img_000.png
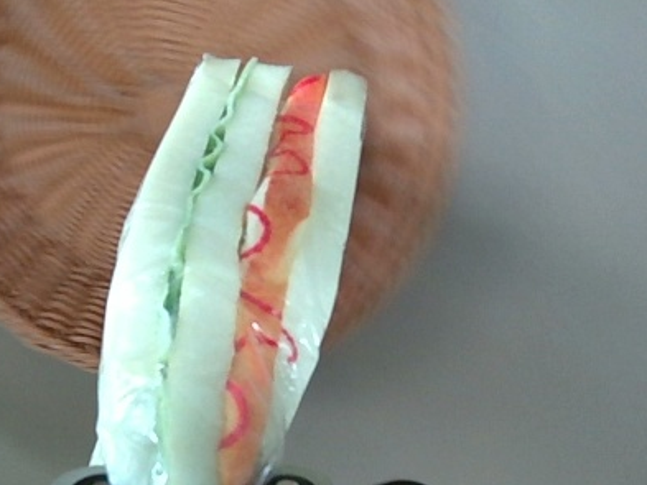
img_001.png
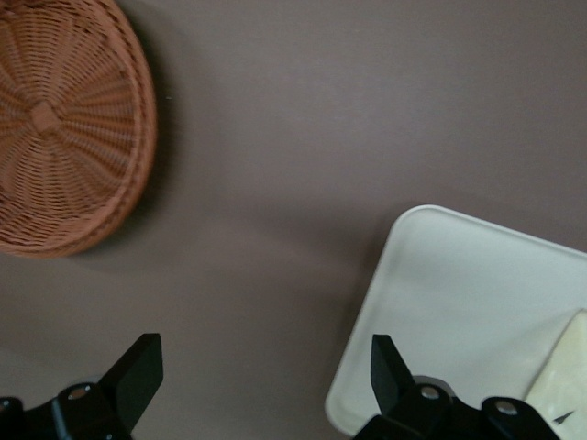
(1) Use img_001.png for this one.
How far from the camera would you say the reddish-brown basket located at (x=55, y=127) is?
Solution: ~0.385 meters.
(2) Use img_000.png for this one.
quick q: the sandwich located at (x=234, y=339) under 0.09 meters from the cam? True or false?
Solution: False.
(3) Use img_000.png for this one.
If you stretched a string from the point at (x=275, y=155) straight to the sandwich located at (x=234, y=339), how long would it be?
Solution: ~0.043 meters.
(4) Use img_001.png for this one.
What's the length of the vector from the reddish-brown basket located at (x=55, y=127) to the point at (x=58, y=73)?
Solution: ~0.056 meters.
